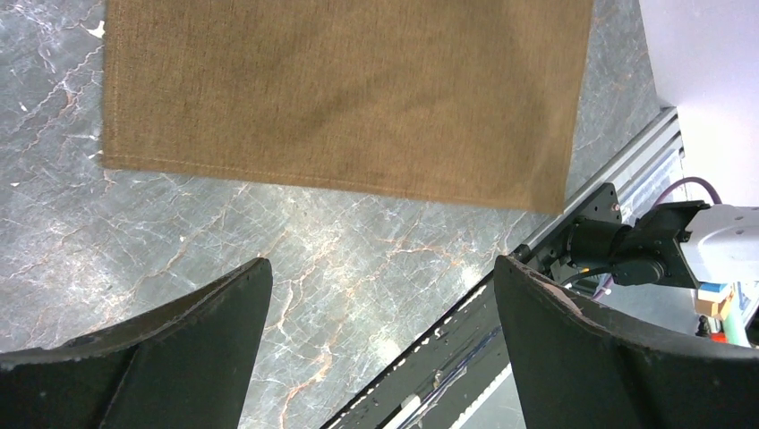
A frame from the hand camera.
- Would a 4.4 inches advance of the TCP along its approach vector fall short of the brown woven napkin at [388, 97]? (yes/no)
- Yes
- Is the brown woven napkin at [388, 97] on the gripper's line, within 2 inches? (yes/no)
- No
